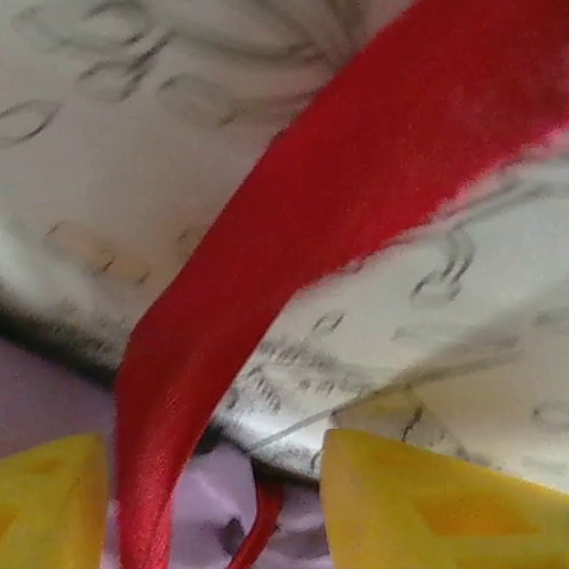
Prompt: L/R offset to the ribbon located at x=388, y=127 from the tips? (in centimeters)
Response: right by 1.0 centimeters

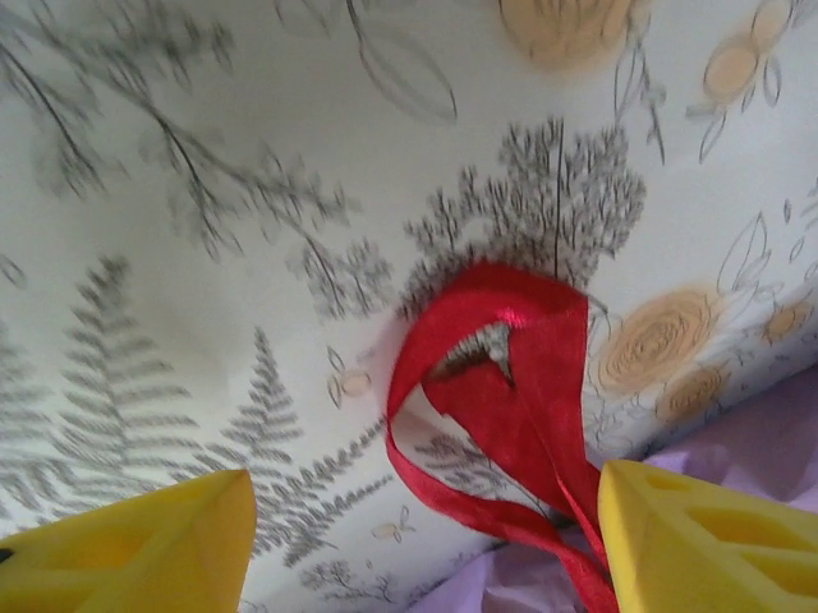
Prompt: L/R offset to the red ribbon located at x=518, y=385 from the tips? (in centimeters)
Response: right by 2.6 centimeters

